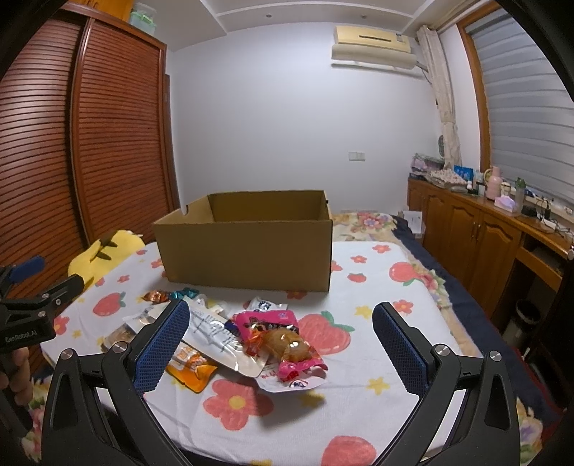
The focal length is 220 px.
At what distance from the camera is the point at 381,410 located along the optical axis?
0.15 metres

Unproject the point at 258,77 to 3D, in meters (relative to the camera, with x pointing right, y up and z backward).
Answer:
(-0.226, 1.592, -1.775)

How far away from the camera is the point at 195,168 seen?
2189mm

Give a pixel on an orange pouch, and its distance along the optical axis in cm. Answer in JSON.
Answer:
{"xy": [193, 366], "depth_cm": 20.4}

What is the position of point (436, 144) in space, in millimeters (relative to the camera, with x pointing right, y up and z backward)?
(1701, 1010, -1818)

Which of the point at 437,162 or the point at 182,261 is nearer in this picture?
the point at 182,261

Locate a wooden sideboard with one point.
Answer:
(484, 229)

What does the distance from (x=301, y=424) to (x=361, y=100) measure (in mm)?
2363

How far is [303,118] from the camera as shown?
1916 millimetres

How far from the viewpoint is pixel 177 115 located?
1.97m

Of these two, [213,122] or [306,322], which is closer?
[306,322]

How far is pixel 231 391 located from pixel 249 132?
2199 millimetres

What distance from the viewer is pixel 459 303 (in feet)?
1.89

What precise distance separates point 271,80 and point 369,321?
2.26 m

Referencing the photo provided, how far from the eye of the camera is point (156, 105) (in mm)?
1038

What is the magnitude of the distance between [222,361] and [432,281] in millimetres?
850

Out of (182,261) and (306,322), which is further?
(182,261)

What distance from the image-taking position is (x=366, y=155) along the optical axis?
6.520ft

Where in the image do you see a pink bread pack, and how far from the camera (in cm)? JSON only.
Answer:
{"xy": [283, 340], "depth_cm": 21.2}

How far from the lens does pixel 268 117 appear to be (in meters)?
1.94
